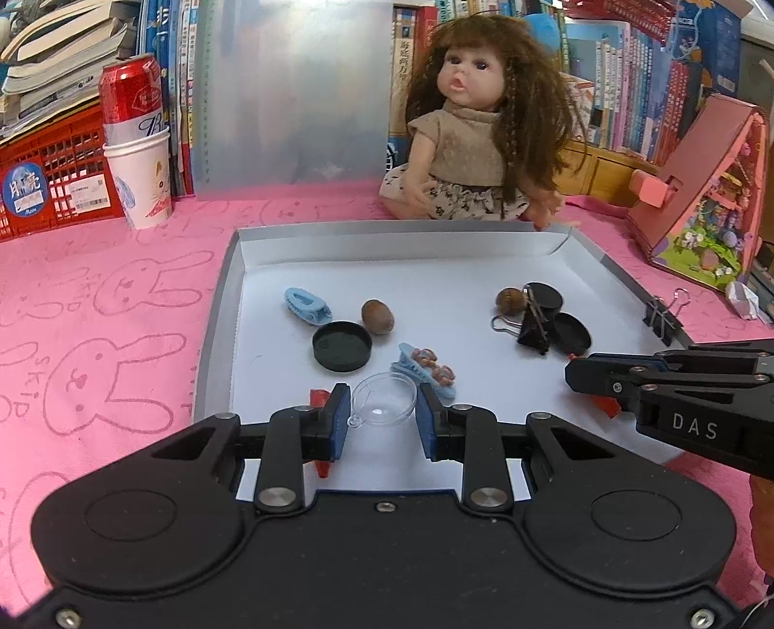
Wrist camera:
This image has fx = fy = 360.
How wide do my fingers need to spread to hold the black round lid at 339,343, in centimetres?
I'd put it at 3.3 centimetres.
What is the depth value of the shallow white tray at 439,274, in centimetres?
27.4 centimetres from the camera.
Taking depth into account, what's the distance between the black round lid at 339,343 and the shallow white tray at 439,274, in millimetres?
The distance is about 108 millimetres.
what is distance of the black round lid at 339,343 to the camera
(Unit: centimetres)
20.3 centimetres from the camera.
